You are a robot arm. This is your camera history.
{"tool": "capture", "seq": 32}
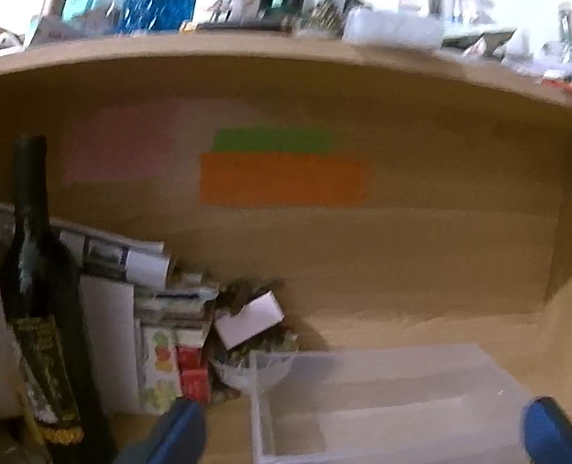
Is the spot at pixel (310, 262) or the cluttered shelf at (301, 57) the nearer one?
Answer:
The cluttered shelf at (301, 57).
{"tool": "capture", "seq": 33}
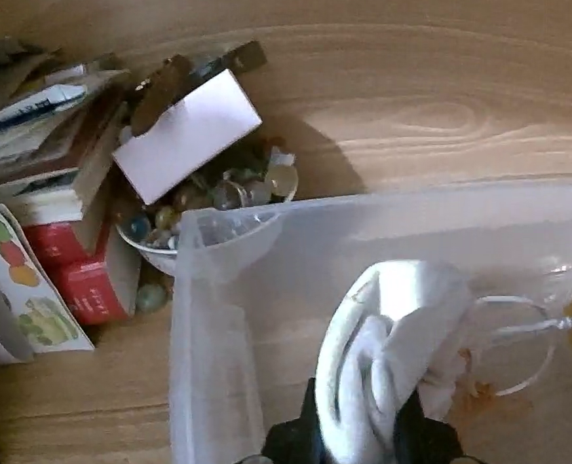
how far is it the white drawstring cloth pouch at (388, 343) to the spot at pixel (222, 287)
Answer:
Roughly 0.101 m.
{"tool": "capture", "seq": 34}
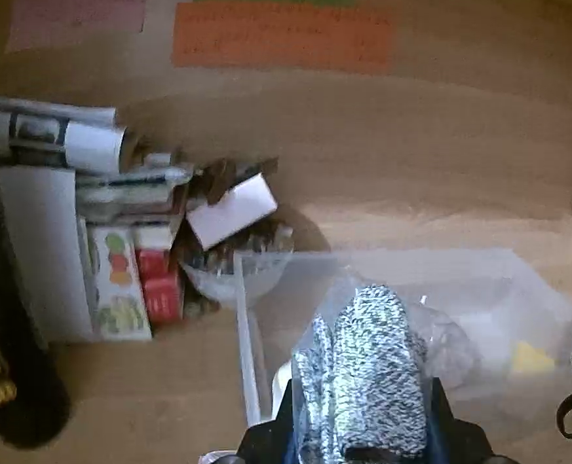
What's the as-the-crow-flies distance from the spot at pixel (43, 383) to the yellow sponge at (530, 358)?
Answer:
Approximately 0.381 m.
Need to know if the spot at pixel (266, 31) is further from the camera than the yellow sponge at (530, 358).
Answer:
yes
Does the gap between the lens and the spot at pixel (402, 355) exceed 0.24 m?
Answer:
no
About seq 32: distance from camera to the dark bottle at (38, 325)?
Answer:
It's roughly 0.252 m from the lens.
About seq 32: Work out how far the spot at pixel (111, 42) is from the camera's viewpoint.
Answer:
Looks like 0.234 m.
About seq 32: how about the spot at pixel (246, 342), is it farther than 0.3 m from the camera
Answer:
yes
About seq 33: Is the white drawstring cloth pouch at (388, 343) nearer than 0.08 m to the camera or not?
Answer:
no
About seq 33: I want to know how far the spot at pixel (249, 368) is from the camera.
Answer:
0.184 m from the camera.
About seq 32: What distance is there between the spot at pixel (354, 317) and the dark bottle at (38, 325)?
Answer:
Around 0.391 m, point to point.
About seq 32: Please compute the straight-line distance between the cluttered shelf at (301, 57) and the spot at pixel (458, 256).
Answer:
Just about 0.384 m.
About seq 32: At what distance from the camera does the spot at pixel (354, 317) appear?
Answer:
Roughly 0.524 m.
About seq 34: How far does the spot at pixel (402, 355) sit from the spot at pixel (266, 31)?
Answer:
Just about 0.330 m.
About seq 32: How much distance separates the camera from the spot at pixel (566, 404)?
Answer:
That's 0.377 m.
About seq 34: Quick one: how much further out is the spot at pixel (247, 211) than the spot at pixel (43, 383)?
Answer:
Approximately 0.115 m.
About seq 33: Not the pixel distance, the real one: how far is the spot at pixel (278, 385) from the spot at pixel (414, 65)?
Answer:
About 0.221 m.
